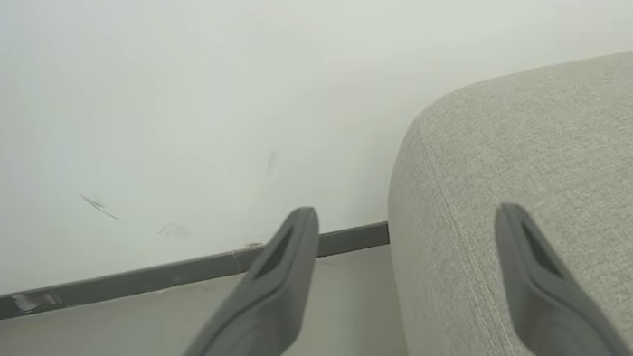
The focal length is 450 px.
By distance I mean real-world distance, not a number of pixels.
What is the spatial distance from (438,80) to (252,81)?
251 mm

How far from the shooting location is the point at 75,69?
2.074 feet

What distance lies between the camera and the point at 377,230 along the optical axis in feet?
2.450

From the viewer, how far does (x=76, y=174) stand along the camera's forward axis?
2.308ft

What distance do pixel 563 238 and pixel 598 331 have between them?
0.147m

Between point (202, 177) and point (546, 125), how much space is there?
532 millimetres

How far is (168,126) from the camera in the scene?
2.186 ft

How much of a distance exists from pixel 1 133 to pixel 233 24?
0.358 m

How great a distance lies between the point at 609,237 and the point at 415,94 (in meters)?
0.477

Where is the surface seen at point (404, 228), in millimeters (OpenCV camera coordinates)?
(69, 38, 341)

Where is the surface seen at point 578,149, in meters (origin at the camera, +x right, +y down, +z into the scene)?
(0.149, -0.018, 0.240)

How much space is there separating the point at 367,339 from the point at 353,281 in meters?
0.123

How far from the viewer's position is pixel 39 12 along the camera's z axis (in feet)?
1.969

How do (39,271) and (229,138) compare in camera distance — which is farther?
(39,271)

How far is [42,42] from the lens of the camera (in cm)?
61.8

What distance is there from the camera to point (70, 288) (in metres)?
0.797

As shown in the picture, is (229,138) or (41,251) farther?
(41,251)

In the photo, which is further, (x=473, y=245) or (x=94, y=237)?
(x=94, y=237)

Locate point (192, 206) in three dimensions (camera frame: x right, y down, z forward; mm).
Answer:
(-189, 46, 729)

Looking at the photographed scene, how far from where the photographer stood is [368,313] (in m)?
0.647

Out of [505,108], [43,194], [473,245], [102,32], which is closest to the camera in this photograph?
[473,245]

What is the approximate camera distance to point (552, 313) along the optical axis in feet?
0.233

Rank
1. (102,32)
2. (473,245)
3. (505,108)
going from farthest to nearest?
(102,32), (505,108), (473,245)
